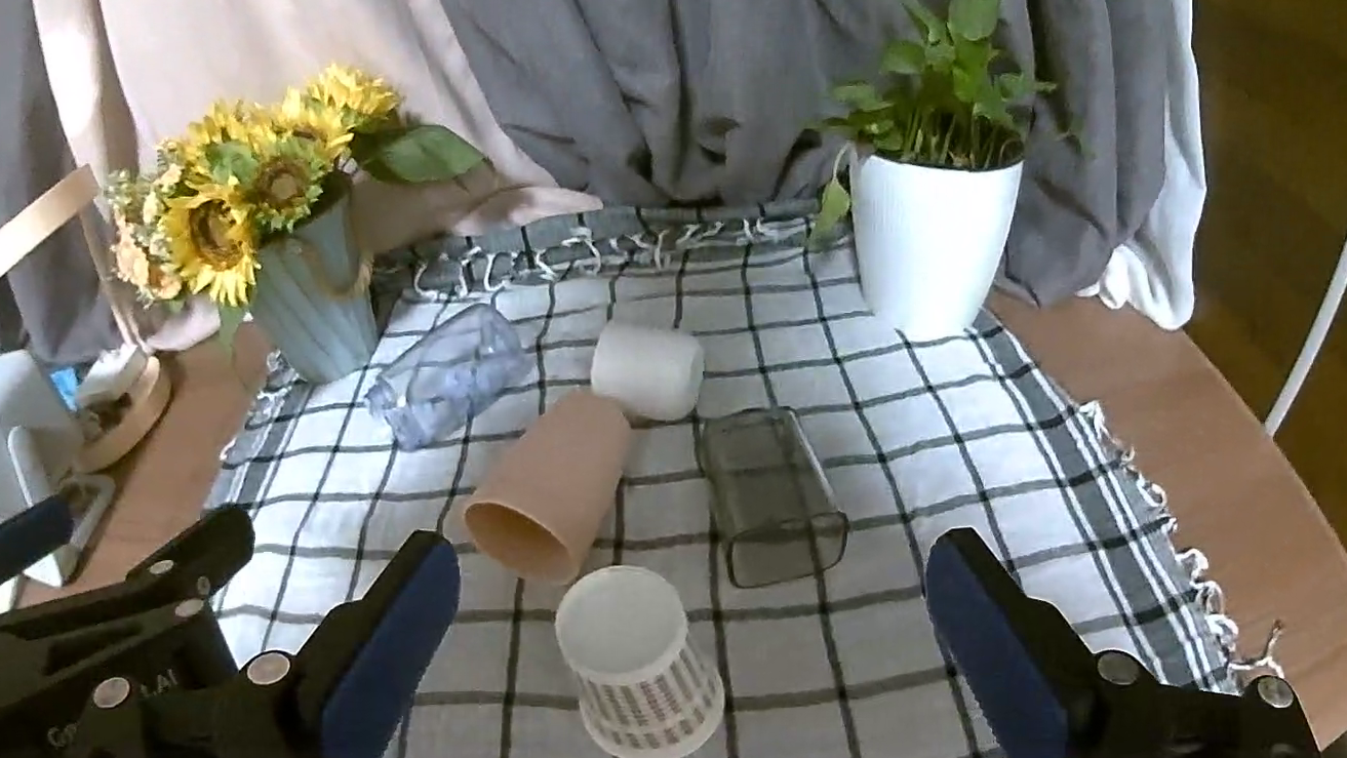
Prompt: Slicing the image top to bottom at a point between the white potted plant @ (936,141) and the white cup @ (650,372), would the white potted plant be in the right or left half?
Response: right

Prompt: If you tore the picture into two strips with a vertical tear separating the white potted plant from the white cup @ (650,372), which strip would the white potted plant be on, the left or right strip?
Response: right

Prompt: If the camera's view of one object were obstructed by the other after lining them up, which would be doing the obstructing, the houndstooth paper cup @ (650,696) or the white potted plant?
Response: the houndstooth paper cup

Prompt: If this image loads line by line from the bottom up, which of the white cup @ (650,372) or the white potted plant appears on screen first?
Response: the white cup

